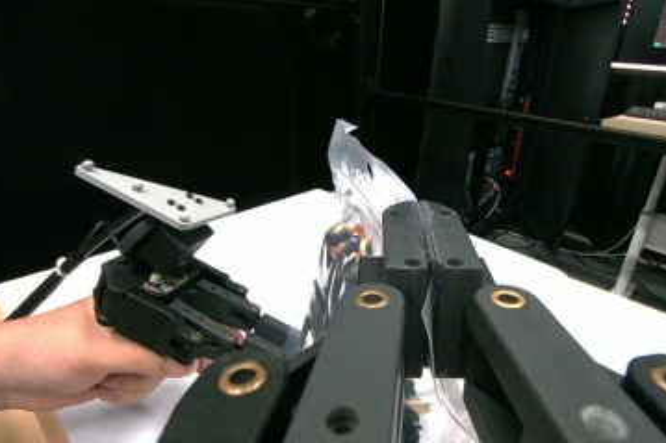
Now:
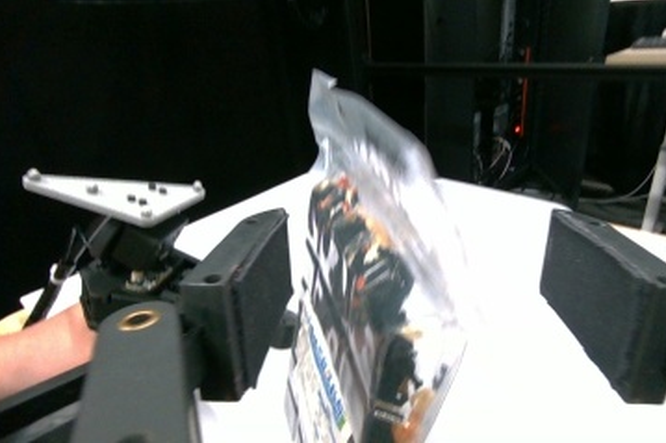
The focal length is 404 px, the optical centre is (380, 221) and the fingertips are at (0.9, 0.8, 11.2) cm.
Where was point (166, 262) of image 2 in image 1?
[183, 270]
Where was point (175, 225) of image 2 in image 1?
[203, 235]
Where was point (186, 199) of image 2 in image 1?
[220, 212]
